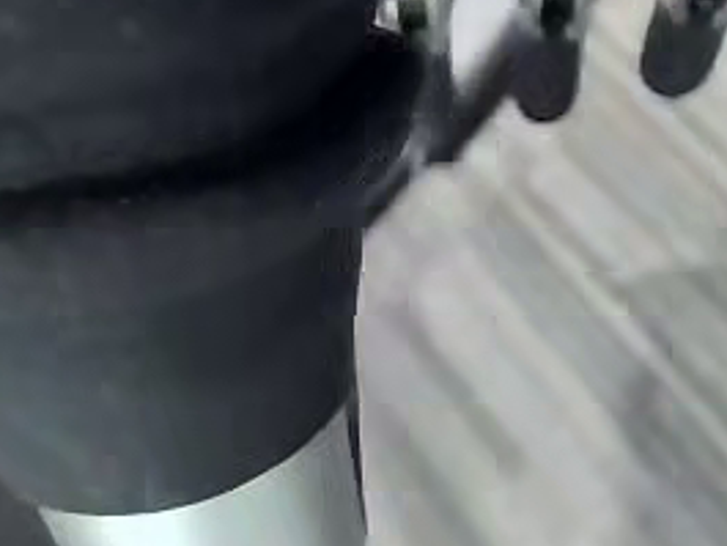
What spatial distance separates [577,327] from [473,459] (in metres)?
0.15

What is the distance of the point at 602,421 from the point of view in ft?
2.08

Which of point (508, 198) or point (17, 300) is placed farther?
point (508, 198)

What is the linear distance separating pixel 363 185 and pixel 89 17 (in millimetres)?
26

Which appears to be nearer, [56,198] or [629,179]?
[56,198]

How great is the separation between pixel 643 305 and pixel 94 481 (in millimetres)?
593

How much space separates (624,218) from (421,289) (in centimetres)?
19.8

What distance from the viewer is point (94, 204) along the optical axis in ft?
0.19

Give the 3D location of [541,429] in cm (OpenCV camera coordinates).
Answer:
(14.5, 12.5, 66.5)

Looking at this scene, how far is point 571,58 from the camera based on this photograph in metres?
0.16

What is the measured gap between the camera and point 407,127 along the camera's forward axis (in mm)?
72

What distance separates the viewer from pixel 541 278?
26.34 inches

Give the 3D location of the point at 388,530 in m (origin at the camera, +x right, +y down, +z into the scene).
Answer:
(0.025, 0.225, 0.752)

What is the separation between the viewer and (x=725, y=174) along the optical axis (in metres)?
0.58

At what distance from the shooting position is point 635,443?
24.25 inches

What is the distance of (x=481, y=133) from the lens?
27.80 inches

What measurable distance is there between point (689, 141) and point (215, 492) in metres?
0.59

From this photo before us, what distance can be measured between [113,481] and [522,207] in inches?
24.89

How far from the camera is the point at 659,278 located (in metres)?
0.61

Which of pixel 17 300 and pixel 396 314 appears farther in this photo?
pixel 396 314

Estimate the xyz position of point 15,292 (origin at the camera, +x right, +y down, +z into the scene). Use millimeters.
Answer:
(-23, 1, 60)
